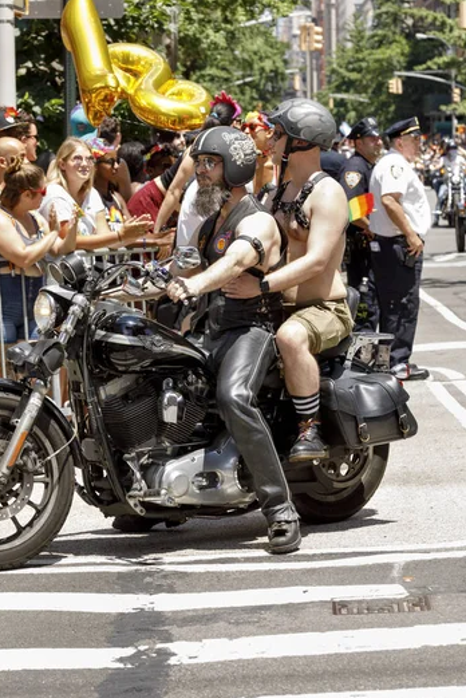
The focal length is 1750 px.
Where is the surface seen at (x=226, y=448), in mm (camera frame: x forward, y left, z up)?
(7451, 26, -423)

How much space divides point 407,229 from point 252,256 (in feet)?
17.8

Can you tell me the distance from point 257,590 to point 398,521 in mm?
1520

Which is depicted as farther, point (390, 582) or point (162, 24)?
point (162, 24)

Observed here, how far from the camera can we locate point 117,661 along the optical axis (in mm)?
5714

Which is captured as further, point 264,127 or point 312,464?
point 264,127

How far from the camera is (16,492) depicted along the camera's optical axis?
7.17m

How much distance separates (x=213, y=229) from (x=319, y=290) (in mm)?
569

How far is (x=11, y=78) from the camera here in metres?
12.3

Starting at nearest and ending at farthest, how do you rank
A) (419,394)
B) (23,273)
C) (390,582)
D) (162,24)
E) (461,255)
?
(390,582), (23,273), (419,394), (162,24), (461,255)

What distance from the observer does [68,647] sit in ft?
19.4

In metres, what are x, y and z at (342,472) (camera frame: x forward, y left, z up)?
(7.96, -0.50, -0.56)

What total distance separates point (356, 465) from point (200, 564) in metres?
1.08

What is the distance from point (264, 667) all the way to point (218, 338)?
2.29 m

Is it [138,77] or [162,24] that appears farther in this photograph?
[162,24]

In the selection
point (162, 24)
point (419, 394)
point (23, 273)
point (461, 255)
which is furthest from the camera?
point (461, 255)

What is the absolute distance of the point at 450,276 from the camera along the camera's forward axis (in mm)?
23499

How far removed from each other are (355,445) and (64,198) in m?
3.28

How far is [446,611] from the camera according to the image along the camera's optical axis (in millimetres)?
6215

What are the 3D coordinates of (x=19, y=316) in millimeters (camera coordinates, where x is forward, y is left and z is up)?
(10014, 1225, 184)

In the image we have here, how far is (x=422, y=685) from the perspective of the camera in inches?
208

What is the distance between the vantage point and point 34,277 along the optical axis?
33.3ft

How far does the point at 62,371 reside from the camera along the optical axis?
10398 mm
